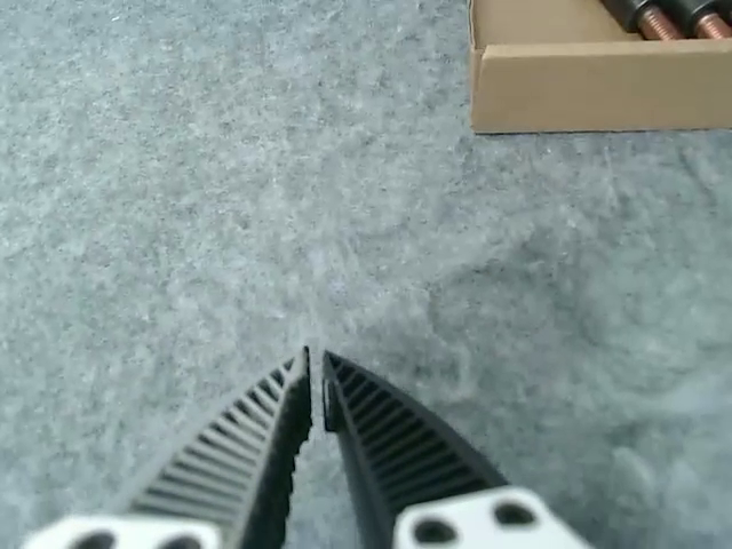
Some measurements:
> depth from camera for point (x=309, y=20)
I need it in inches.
It's 10.0 inches away.
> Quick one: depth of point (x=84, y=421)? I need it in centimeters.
That's 18.0 centimeters.
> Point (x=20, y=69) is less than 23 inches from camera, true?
yes
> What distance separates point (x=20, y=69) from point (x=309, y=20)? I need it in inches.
Just about 6.1 inches.
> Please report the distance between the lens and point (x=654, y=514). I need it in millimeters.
I'd say 143 millimeters.
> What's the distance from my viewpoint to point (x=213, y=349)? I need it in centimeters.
18.4 centimeters from the camera.
